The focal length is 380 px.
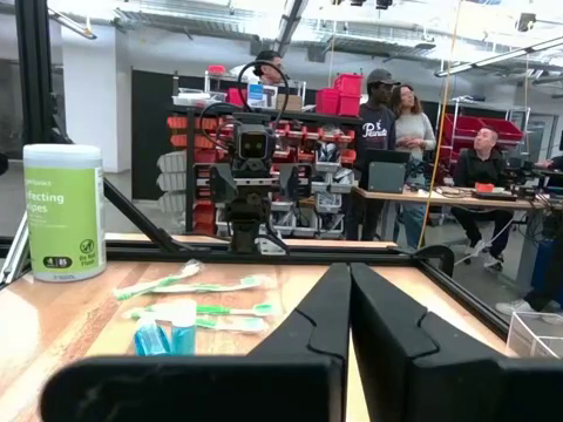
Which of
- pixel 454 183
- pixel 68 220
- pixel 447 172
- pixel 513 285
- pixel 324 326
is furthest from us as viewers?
pixel 447 172

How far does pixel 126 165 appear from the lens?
553.4 centimetres

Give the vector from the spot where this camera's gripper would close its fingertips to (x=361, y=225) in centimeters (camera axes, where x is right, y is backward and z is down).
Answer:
(55.8, -257.5, 8.6)

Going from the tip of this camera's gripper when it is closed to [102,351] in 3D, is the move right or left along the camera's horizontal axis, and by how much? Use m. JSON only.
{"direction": "left", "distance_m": 0.224}

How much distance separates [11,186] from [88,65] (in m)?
1.878

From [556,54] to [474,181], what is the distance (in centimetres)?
302.6

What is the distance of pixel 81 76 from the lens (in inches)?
209.97

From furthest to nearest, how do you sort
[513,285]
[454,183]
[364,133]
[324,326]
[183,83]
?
[183,83]
[454,183]
[513,285]
[364,133]
[324,326]

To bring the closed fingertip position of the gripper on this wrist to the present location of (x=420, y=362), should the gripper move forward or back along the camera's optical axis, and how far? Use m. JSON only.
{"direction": "back", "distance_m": 0.053}

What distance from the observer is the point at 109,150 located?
5.441m

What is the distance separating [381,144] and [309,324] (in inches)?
107.64

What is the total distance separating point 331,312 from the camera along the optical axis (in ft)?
0.238

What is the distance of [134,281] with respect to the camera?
2.119ft

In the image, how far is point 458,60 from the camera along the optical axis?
510.3cm

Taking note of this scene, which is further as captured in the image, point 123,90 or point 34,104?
point 123,90

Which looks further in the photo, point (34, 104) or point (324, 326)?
point (34, 104)

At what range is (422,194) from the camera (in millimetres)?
2411

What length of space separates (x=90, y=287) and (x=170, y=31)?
5.460 meters

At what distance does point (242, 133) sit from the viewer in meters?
0.600

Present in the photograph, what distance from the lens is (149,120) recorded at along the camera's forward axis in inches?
173.76

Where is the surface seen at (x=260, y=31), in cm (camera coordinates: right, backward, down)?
(-25.8, -493.2, -232.3)

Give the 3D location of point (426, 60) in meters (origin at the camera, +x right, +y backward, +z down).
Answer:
(2.041, -5.203, -2.123)

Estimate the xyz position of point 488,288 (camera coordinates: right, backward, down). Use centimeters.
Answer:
(161.1, -282.8, 60.7)

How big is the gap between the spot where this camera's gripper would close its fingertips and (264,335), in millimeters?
415

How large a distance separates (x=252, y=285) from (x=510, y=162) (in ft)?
11.613

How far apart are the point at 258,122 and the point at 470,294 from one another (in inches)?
18.38

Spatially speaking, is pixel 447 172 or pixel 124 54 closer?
pixel 447 172
